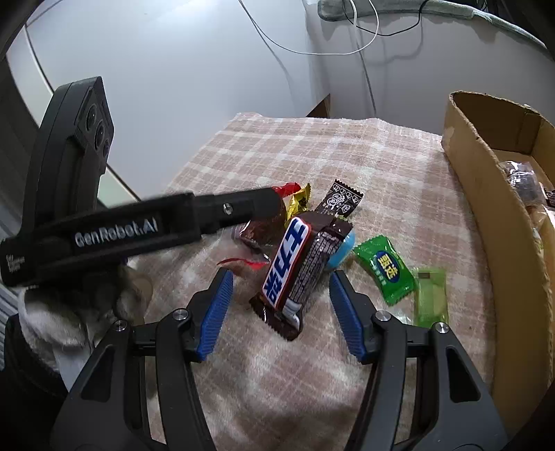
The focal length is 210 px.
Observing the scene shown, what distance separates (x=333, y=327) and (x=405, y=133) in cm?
21.3

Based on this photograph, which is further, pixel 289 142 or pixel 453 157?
pixel 289 142

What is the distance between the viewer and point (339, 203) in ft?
0.518

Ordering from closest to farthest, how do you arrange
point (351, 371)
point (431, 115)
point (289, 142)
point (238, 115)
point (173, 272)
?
point (351, 371) → point (173, 272) → point (289, 142) → point (238, 115) → point (431, 115)

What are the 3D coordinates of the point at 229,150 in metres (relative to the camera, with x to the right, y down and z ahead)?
(-0.067, -0.094, 0.277)

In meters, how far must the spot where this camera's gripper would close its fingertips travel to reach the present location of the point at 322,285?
0.029

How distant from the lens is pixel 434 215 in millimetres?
132

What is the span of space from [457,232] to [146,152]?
0.367 metres

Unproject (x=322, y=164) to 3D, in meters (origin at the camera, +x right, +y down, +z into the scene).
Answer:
(0.043, -0.053, 0.201)

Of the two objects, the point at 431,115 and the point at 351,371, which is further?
the point at 431,115

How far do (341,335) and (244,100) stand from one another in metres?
0.405

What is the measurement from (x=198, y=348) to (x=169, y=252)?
0.160 metres

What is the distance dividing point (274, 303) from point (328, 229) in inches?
2.12

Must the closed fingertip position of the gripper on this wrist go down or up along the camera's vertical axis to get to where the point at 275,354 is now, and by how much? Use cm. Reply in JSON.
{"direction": "down", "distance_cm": 4.7}

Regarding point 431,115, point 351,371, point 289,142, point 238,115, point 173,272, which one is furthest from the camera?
point 431,115

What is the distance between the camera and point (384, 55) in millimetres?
393

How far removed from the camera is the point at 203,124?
317 mm

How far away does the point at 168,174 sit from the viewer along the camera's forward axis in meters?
0.297

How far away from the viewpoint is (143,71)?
0.661 feet

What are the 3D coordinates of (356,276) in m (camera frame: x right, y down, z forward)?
(0.050, 0.037, 0.129)

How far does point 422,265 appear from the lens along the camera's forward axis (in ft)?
0.378

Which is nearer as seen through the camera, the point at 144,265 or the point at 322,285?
the point at 322,285

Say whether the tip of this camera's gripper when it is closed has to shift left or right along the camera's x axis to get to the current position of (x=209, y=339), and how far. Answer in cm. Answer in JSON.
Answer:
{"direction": "left", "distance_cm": 2.9}

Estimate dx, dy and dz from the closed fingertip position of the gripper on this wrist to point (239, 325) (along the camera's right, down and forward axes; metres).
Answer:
(-0.028, 0.036, 0.002)

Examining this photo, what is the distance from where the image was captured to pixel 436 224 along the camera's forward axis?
0.417 ft

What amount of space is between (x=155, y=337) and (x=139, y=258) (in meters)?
0.188

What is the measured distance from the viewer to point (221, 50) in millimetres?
281
